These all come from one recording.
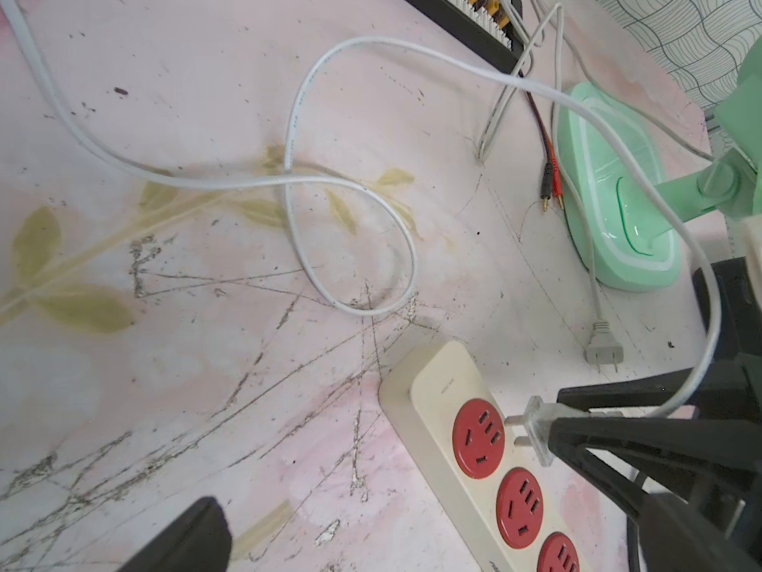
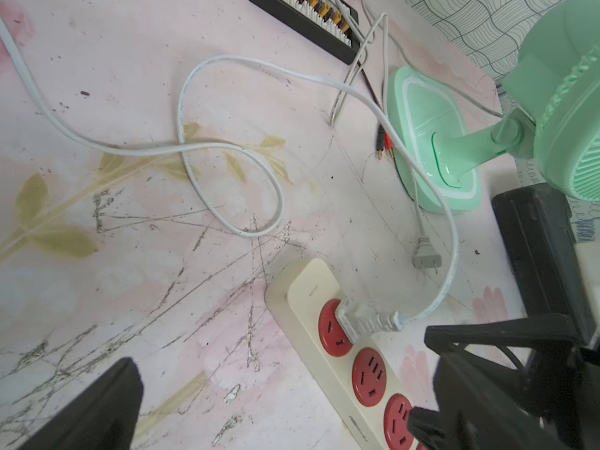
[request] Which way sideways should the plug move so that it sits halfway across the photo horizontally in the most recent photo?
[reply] Left
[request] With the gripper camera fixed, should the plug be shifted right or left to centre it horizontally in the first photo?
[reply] Left
